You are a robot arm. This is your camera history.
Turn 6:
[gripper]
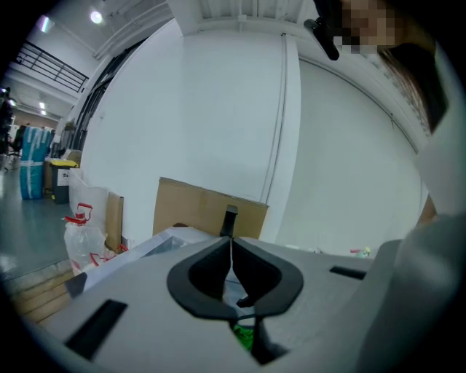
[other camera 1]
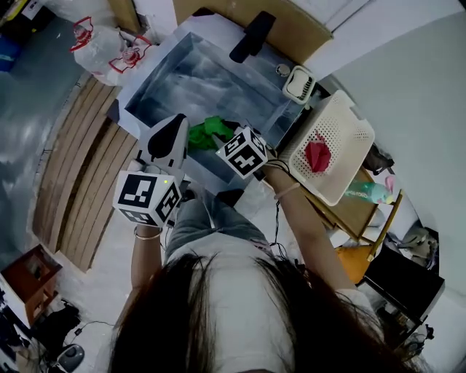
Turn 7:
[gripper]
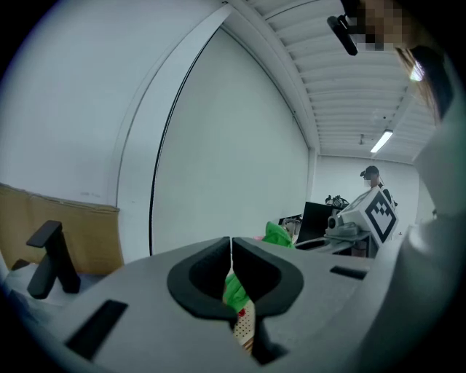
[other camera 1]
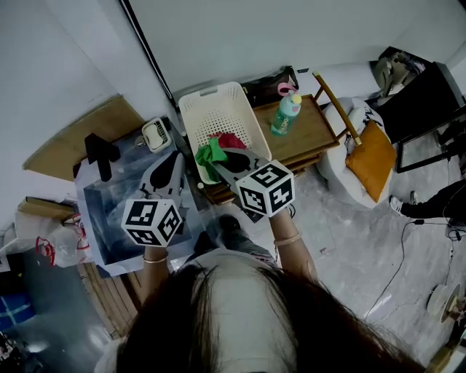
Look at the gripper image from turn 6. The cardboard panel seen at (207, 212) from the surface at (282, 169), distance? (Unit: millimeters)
about 431 mm

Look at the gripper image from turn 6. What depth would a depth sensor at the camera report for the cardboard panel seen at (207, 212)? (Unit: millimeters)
about 535 mm

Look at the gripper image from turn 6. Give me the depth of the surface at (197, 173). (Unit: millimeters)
about 576 mm

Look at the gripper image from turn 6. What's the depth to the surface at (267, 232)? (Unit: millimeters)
about 511 mm

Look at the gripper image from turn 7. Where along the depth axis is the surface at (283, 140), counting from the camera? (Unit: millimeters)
about 1483 mm

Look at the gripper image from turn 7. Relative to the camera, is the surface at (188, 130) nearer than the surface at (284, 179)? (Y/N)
Y

